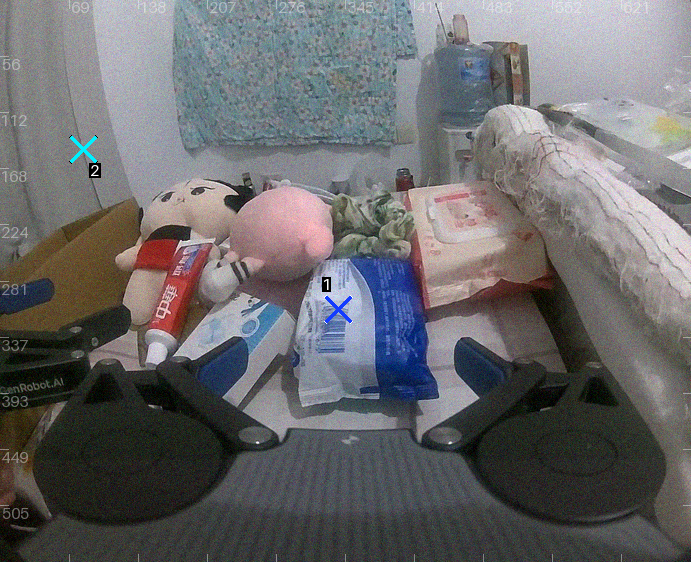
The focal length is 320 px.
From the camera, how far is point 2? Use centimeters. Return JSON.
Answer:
{"value_cm": 110.7}
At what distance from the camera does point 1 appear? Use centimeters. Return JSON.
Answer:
{"value_cm": 20.8}
